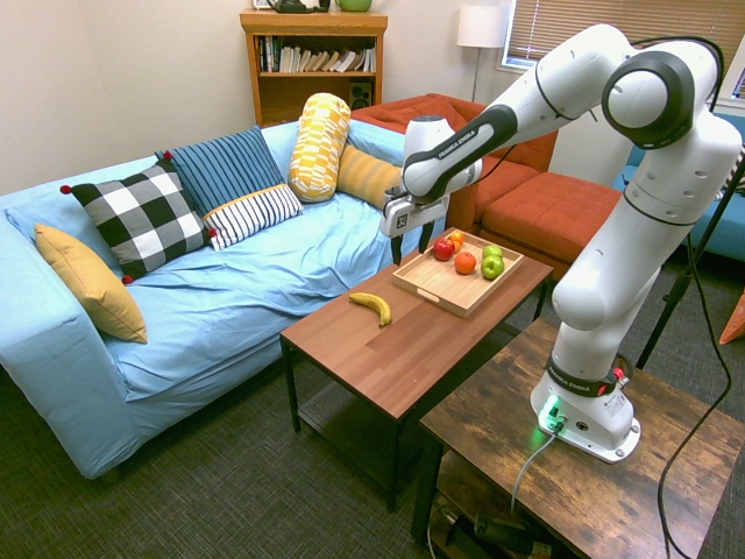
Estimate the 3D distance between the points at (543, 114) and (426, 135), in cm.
26.5
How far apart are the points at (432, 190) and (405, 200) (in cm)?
16.6
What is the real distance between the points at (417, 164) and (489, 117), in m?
0.163
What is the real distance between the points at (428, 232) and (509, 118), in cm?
43.7
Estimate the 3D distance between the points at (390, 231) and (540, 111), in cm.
40.8
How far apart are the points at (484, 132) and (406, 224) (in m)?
0.331
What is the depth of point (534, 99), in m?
0.732
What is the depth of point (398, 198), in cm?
102.2
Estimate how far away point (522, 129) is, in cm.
75.9
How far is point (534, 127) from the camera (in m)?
0.758
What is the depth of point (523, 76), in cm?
75.0
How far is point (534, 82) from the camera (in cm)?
72.6
